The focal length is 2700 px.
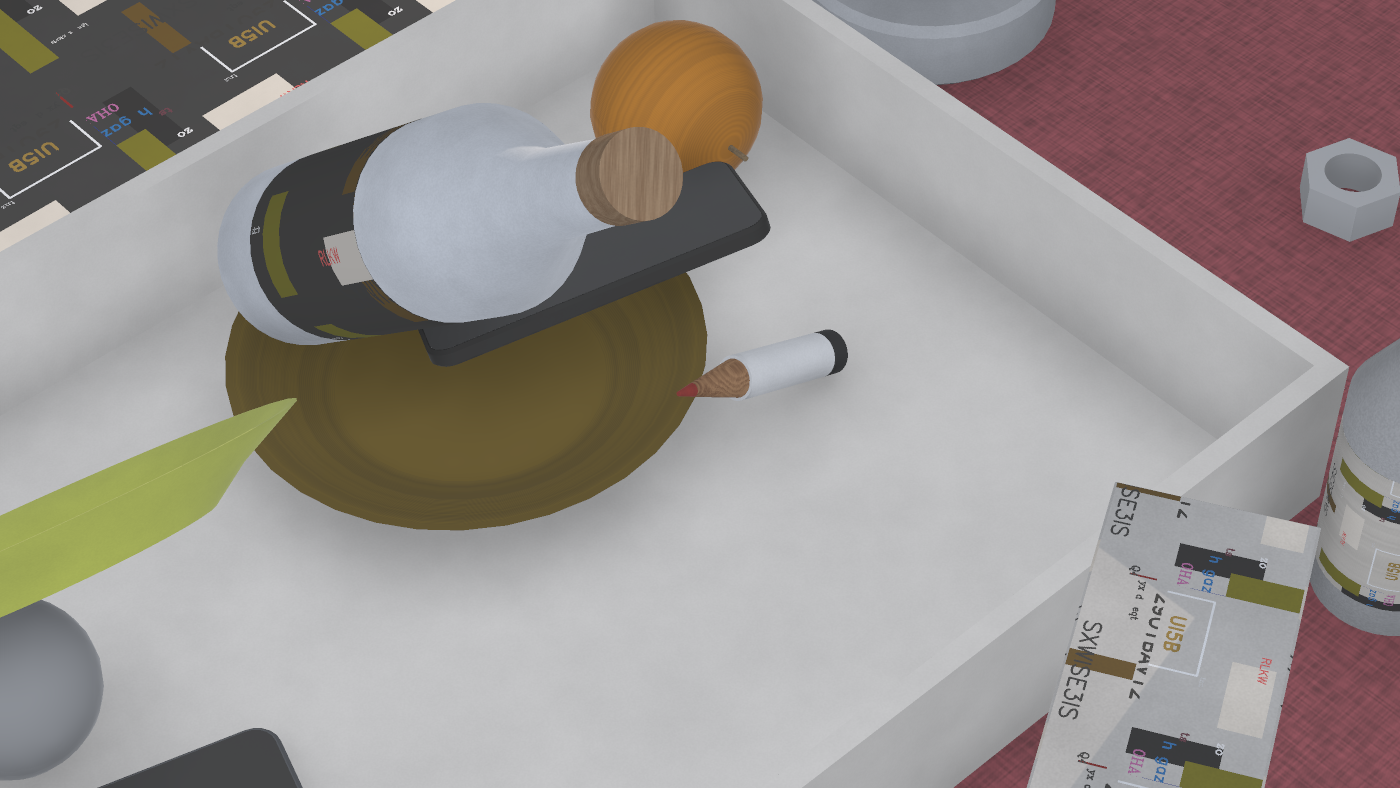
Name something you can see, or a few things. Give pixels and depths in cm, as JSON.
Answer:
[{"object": "nut", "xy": [1354, 174], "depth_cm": 118.1}]

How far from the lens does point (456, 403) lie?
1.102 meters

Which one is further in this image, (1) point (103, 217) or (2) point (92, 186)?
(2) point (92, 186)

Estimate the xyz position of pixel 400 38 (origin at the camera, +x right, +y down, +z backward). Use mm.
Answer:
(-128, -152, -1154)

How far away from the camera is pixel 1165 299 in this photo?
1.064m

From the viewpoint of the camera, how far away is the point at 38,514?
1.010 metres

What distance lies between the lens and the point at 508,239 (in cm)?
91.2

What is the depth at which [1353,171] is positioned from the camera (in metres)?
1.180

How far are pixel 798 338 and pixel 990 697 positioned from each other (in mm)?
200

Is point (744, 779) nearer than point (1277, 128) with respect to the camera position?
Yes

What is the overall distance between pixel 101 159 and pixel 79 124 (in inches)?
1.90

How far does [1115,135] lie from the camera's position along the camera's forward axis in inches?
47.79

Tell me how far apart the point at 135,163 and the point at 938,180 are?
1.126 metres

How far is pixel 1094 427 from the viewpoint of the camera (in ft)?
3.581

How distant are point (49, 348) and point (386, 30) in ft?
3.801

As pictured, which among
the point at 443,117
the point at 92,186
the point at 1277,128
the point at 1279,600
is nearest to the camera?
the point at 1279,600

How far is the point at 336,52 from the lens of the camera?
87.07 inches

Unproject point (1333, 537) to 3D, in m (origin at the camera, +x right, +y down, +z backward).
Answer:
(0.236, 0.054, -1.006)
